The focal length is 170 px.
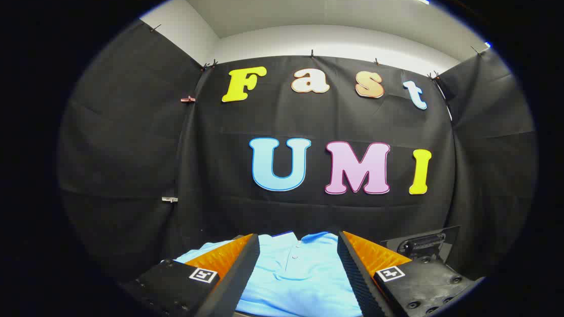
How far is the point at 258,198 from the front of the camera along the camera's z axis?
0.865 m

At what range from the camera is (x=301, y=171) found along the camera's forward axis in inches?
33.73

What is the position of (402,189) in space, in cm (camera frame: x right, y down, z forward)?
(68.0, 19.9, 74.5)

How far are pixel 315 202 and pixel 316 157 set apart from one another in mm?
265

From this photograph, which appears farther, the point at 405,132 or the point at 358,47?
the point at 358,47

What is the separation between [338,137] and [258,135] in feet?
1.458

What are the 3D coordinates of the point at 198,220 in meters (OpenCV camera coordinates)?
(-0.537, 0.431, 0.884)

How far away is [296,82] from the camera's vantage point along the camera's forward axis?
3.203ft

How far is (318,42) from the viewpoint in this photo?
105.4cm

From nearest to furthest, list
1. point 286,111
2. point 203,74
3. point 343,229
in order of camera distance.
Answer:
1. point 343,229
2. point 286,111
3. point 203,74

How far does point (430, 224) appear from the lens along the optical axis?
0.654 meters

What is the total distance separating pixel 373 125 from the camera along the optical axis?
0.846 meters

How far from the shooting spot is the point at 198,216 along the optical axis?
2.919 feet

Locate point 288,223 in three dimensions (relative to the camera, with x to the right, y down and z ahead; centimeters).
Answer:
(2.9, 39.3, 81.1)

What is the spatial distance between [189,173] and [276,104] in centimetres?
72.4

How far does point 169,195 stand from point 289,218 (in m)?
0.755

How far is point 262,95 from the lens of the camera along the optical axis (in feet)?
3.252

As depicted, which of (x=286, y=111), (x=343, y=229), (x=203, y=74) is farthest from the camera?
(x=203, y=74)

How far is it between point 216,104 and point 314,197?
93.5cm

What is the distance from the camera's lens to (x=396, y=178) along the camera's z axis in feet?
2.512

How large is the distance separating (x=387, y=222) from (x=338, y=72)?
1.136 meters

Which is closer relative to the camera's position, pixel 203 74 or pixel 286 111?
pixel 286 111

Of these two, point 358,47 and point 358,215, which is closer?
point 358,215
